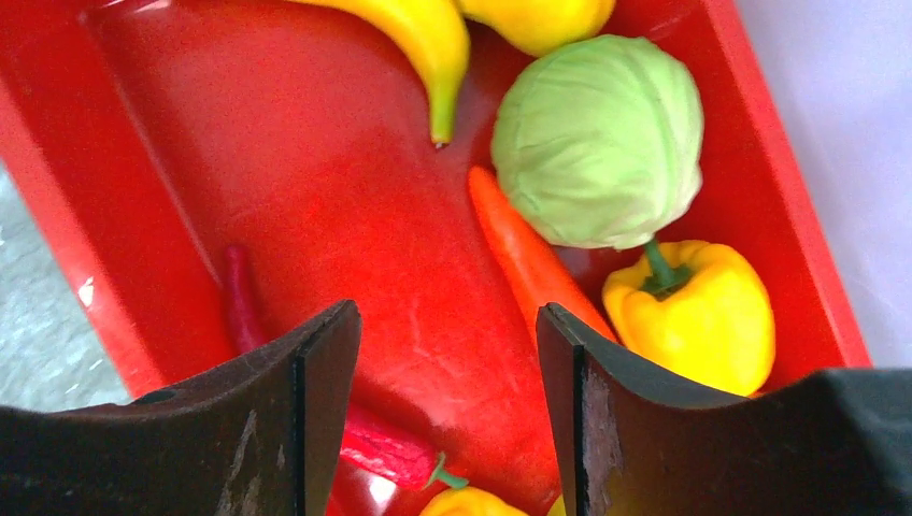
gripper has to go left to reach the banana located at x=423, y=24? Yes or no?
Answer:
Yes.
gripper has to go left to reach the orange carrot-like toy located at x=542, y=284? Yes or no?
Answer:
No.
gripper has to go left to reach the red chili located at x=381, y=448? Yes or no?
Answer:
Yes.
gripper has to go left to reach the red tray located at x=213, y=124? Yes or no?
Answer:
Yes.
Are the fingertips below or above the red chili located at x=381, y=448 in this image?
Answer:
Above.
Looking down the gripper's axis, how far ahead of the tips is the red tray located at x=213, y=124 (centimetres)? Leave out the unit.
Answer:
12.8
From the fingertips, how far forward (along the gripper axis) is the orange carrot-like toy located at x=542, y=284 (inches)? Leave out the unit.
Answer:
2.5
